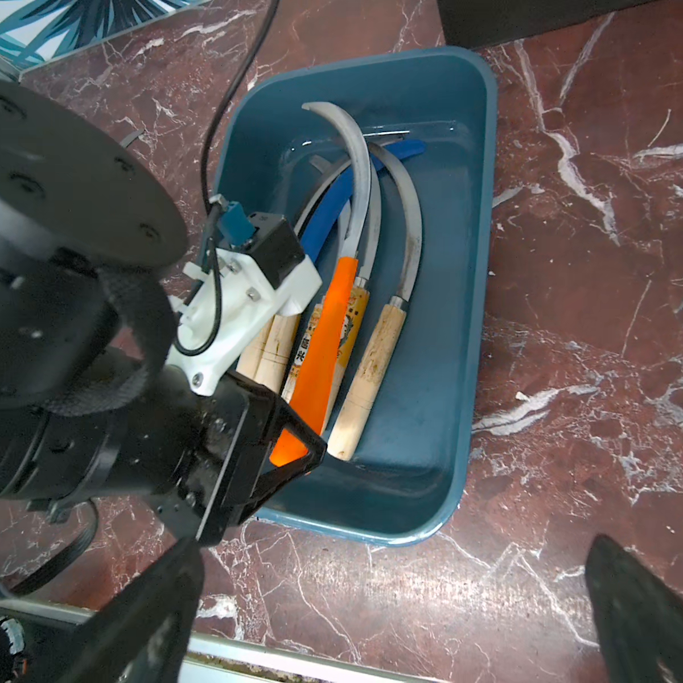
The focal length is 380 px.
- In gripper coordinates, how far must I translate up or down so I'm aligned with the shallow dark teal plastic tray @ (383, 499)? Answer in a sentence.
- The gripper should go 6.2 inches down.
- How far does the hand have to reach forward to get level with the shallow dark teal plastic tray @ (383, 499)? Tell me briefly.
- Around 6.2 inches forward.
